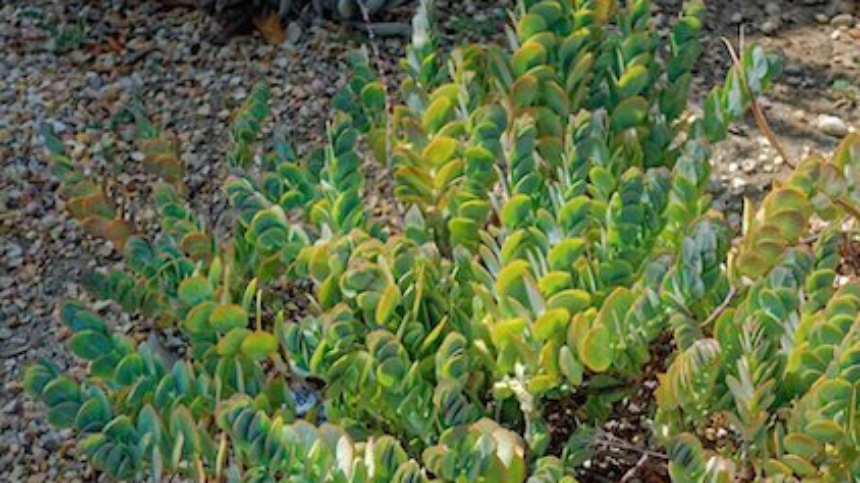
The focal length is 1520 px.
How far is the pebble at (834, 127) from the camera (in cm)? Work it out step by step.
Opposite edges: (815, 121), (849, 130)
Actual size ≈ 7.2 cm
Size in pixels = sqrt((849 - 815)^2 + (130 - 121)^2) = 35 px
Distance from the camera = focal length * actual size / size in pixels = 1520 * 7.2 / 35 = 312.7 cm
